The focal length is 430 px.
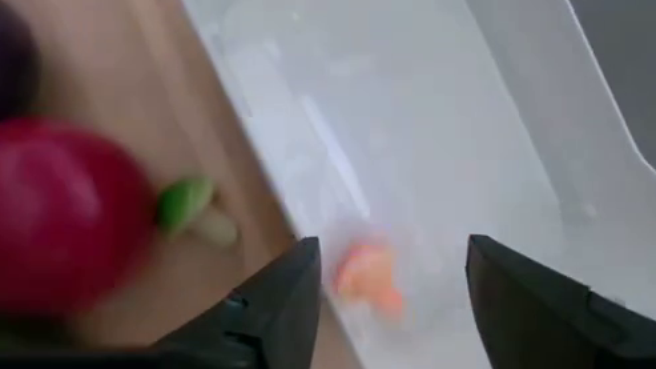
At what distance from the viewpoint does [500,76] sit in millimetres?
220

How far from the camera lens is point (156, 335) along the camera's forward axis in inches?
7.66

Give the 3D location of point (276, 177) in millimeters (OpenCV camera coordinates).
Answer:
(-24, -3, 204)

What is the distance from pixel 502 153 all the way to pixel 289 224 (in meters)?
0.113

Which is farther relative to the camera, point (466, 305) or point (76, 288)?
point (466, 305)

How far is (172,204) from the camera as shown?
6.87 inches

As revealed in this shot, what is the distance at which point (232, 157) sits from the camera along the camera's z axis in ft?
0.670

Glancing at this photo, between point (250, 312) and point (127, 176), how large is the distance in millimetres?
105

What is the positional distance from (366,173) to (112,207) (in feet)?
0.363

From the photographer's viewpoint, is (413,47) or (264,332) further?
(413,47)

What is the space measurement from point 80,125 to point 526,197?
0.702ft

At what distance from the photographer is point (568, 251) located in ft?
0.664

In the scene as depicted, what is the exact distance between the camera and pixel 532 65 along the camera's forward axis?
19.9cm

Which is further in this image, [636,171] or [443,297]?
[443,297]

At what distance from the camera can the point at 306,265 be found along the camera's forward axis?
0.293ft

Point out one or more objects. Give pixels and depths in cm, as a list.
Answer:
- white bin (457, 147): 21.5 cm

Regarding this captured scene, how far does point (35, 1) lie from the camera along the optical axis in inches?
7.71

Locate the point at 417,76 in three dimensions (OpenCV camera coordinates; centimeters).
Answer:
(4.4, -5.4, 21.5)
